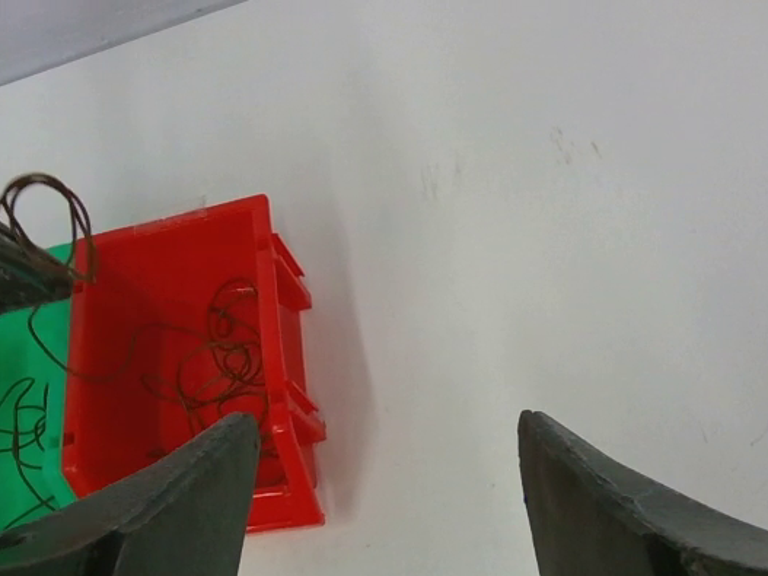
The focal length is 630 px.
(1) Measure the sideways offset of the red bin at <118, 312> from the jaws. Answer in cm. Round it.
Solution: Left by 16 cm.
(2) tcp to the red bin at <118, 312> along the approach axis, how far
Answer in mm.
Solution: Approx. 173 mm.
